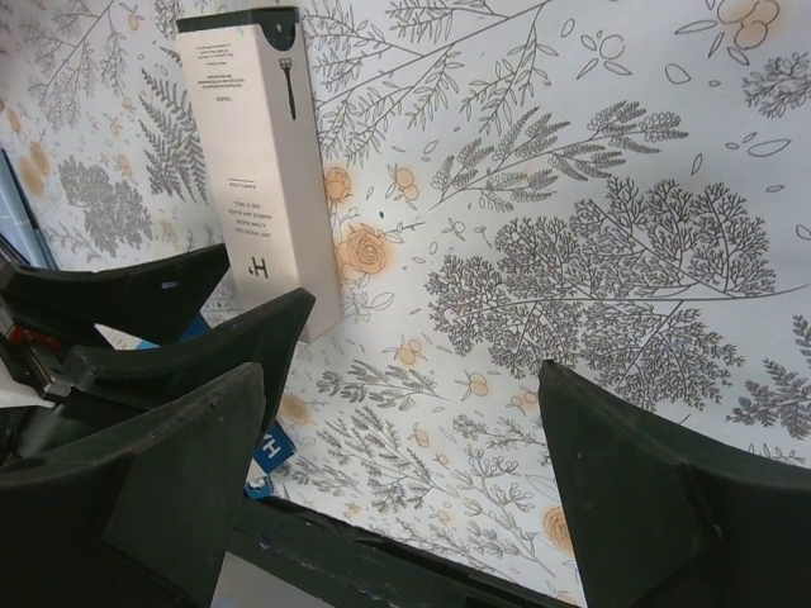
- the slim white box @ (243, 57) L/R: left
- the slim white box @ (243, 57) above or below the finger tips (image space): above
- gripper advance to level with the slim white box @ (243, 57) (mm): 155
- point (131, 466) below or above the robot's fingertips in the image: below
